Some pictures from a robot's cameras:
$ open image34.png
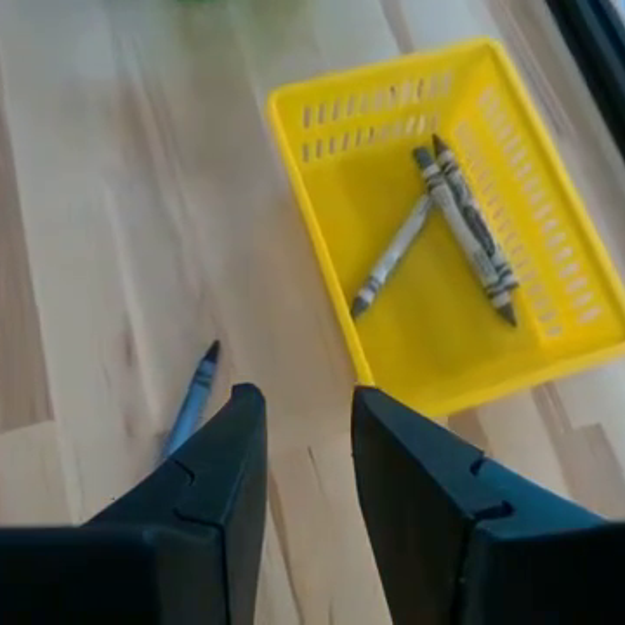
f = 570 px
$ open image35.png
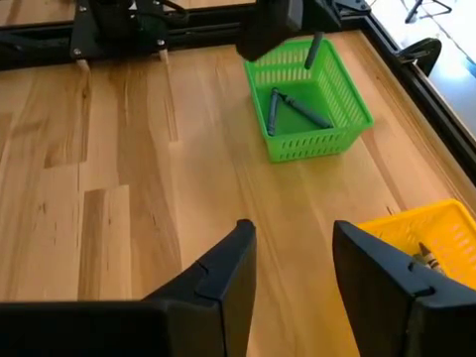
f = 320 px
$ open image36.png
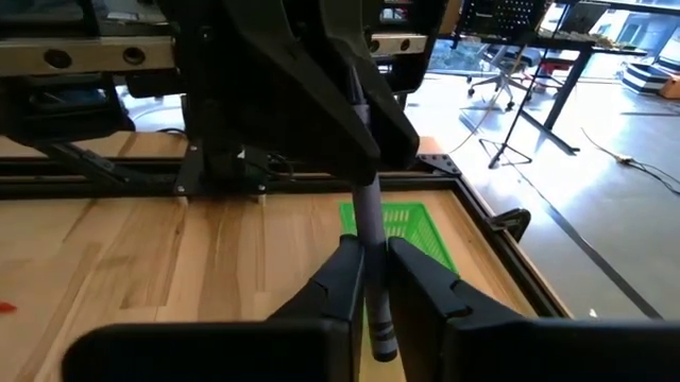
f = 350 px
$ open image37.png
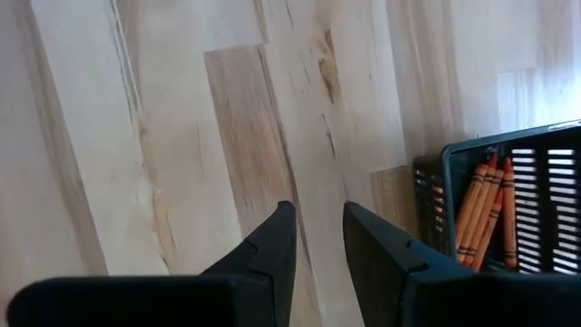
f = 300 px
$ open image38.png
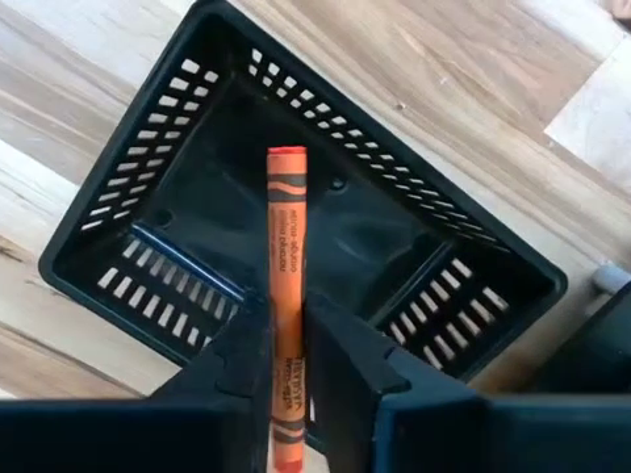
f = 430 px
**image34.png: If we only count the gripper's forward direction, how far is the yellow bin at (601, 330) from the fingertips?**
119 mm

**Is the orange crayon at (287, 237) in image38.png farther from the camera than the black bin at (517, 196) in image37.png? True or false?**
false

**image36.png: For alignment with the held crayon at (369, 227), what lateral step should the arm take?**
4 mm to the left

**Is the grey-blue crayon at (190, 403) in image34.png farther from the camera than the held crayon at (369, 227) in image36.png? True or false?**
true

